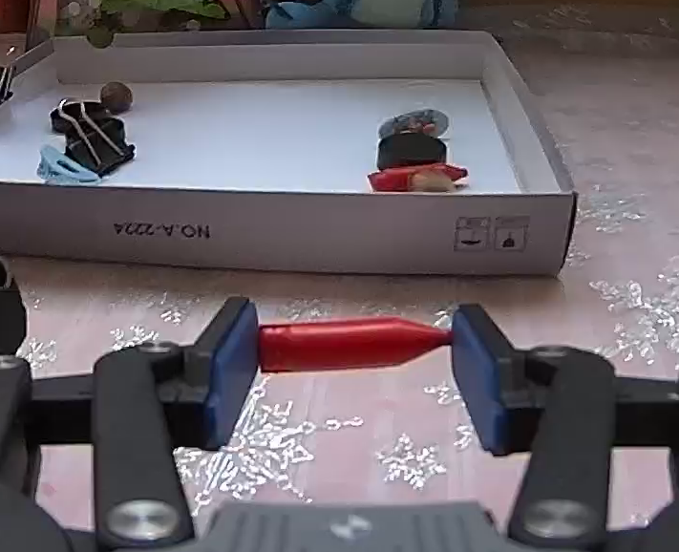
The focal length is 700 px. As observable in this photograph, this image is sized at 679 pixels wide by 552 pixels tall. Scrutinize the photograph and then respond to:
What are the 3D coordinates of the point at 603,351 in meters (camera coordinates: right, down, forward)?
(0.088, 0.028, 0.229)

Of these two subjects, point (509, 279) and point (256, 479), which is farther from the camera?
point (509, 279)

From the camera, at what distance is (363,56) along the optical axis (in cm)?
44.0

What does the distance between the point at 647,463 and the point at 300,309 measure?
0.127 meters

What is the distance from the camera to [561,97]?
419 mm

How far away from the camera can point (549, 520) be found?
0.062 m

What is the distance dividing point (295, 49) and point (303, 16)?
2.3 cm

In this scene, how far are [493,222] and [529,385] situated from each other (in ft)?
0.519

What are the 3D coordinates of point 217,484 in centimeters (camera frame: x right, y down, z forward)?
(-3.3, 5.8, 18.7)

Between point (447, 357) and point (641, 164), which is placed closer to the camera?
point (447, 357)

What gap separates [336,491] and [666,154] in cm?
27.0

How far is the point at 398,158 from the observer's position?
1.081 feet

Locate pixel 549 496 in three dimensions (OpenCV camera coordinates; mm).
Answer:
(20, 22, 66)

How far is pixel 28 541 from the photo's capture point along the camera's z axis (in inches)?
2.20

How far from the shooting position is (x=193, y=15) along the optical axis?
468 mm

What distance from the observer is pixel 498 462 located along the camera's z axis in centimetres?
19.4

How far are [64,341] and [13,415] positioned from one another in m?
0.165

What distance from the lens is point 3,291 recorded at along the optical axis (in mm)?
169

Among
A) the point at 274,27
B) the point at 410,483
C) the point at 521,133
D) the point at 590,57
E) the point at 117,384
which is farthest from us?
the point at 590,57

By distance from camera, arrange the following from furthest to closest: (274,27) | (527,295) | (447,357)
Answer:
(274,27) > (527,295) > (447,357)

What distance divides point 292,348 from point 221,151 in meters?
0.237

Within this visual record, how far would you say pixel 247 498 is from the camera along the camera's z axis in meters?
0.184
